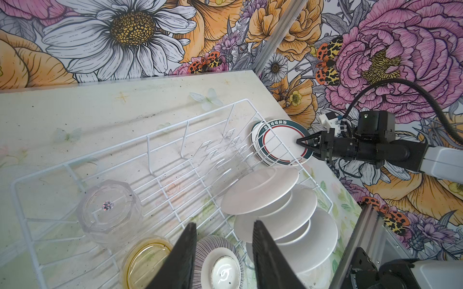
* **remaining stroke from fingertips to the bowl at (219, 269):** 0.08m
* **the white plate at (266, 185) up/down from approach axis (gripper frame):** down 0.12m
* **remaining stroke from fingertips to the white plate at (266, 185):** 0.18m
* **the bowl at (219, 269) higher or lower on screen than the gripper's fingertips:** lower
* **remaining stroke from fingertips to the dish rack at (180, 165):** 0.27m
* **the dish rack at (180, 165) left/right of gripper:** left
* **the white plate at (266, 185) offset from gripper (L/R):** right 0.08m
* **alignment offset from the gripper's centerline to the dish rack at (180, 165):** left 0.11m, down 0.15m
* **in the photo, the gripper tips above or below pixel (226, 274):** above
